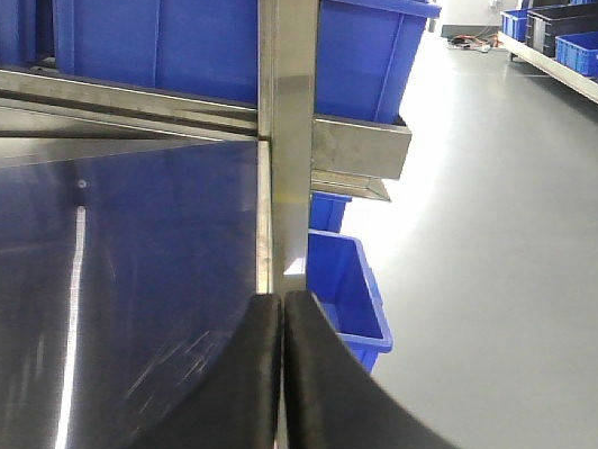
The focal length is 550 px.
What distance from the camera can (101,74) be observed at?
70.1 centimetres

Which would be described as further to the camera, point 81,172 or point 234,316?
point 81,172

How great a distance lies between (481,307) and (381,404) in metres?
1.677

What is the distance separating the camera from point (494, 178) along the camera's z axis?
245.1 centimetres

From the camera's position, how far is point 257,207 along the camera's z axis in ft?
1.632

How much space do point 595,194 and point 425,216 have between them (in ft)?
2.525

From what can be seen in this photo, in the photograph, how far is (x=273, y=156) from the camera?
2.142ft

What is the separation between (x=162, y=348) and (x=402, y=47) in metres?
0.522

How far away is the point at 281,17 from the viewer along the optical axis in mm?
581

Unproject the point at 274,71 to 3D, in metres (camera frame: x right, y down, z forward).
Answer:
(-0.027, -0.170, 0.609)

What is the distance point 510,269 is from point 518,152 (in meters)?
1.070

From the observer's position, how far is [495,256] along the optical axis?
1.902 m

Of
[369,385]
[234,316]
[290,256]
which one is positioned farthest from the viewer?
[290,256]

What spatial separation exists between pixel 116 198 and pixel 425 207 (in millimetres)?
1814

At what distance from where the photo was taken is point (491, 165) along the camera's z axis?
255.9cm

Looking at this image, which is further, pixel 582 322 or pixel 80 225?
pixel 582 322

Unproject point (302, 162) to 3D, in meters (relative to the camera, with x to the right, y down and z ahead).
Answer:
(0.005, -0.074, 0.662)

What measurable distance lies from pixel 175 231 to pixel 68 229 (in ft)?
0.283

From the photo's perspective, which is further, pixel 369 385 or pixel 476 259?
pixel 476 259

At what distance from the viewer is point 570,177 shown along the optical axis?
8.144 ft

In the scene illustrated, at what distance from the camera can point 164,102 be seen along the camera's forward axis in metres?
0.662

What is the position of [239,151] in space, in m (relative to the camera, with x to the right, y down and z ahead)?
(-0.065, -0.081, 0.612)

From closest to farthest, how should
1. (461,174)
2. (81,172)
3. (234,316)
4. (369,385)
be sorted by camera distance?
1. (369,385)
2. (234,316)
3. (81,172)
4. (461,174)
